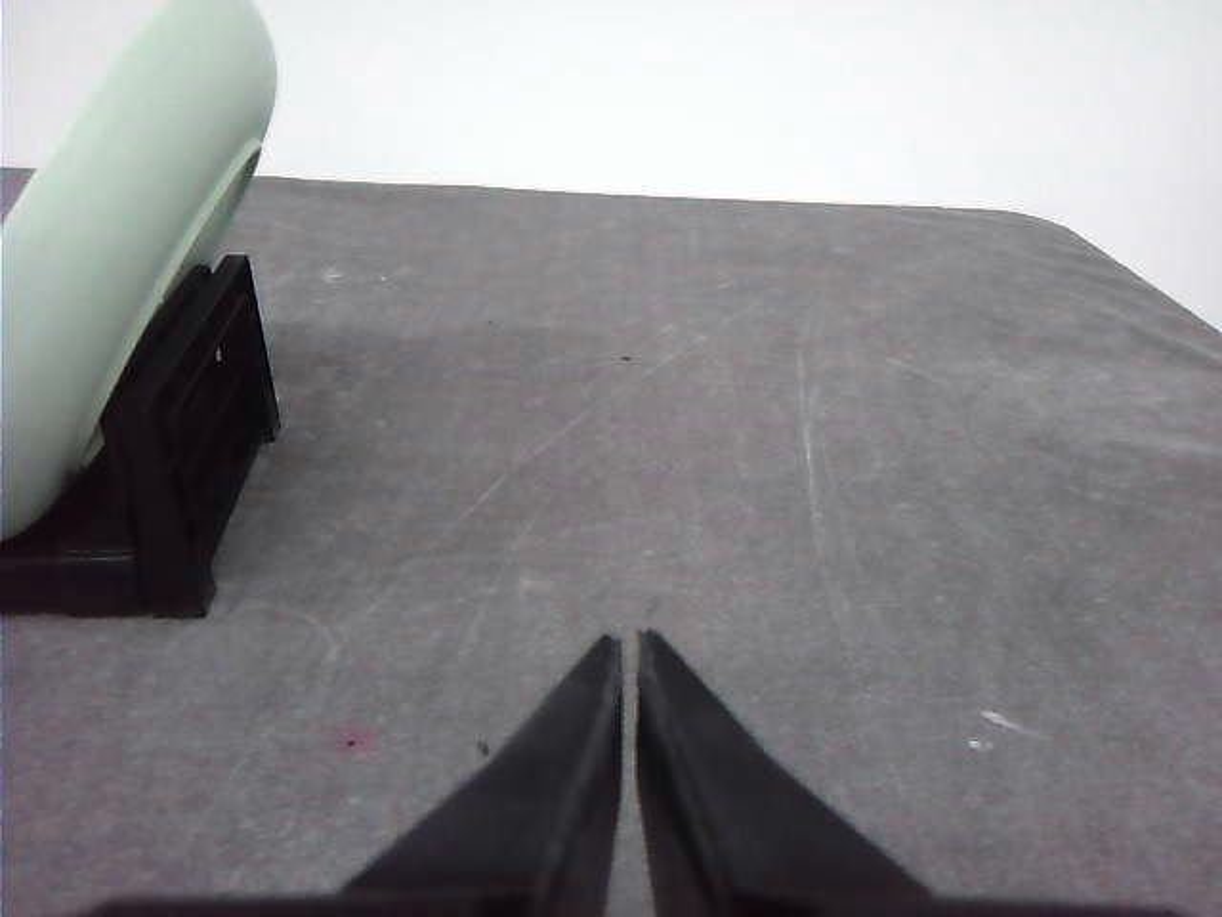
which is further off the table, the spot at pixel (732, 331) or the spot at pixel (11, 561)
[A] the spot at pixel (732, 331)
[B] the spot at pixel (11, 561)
[B]
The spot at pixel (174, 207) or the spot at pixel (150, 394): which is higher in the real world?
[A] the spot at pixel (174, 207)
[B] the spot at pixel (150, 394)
[A]
